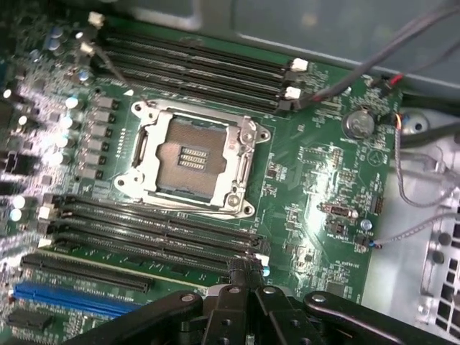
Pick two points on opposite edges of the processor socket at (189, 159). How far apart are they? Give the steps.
True span ≈ 8.3 cm
Endpoints: (134, 148), (249, 171)
Span in pixels = √((249 - 134)² + (171 - 148)²) = 117 px
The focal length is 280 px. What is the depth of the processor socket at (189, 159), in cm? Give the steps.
Distance = focal length × true span / span in pixels = 280 × 8.3 / 117 = 19.9 cm
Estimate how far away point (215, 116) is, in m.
0.21
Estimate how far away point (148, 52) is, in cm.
20.6
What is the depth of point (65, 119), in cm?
20.0
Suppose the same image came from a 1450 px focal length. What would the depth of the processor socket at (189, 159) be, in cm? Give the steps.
Distance = focal length × true span / span in pixels = 1450 × 8.3 / 117 = 102.9 cm
